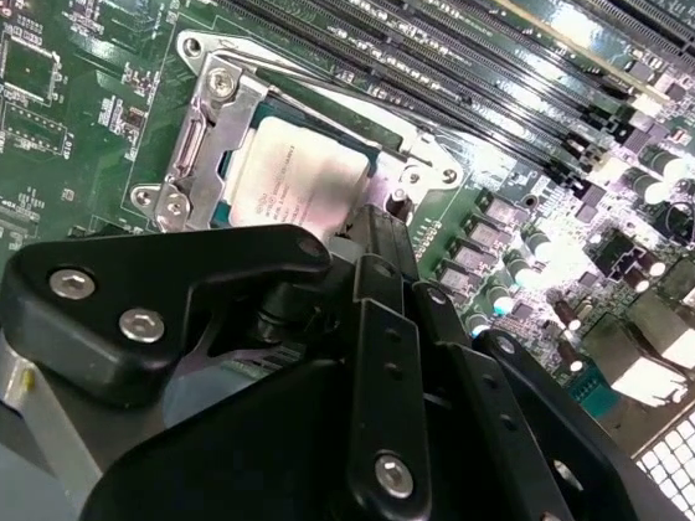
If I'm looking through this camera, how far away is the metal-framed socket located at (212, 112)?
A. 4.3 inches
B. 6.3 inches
B

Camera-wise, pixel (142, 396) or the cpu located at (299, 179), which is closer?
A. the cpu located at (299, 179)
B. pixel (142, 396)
B

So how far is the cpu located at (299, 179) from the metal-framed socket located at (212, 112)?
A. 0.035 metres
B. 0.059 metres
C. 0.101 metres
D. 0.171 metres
A

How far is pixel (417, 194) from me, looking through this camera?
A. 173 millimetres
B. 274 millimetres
A

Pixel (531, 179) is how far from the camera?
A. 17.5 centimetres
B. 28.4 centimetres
A

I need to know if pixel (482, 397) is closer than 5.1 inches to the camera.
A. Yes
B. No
A

